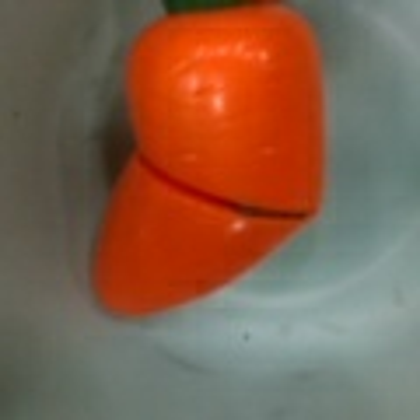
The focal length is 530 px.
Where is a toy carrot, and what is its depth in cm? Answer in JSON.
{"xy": [225, 99], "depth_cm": 8.6}
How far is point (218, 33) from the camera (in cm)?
8.6
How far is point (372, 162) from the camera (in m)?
0.125
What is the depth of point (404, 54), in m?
0.113
